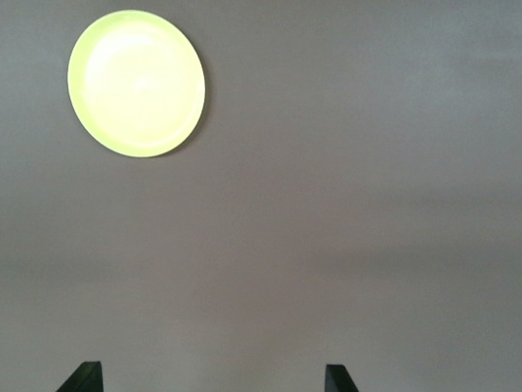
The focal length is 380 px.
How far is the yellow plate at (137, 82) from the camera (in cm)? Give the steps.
Actual span ≈ 18.4 cm
Edges: (68, 84), (204, 84)
Span in the image = 204 − 68 = 136 px
Distance = focal length × actual span / span in the image = 380 × 18.4 / 136 = 51.4 cm
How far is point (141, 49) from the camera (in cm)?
50.5
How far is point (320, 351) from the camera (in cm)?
65.9
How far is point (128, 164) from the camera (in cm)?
56.0
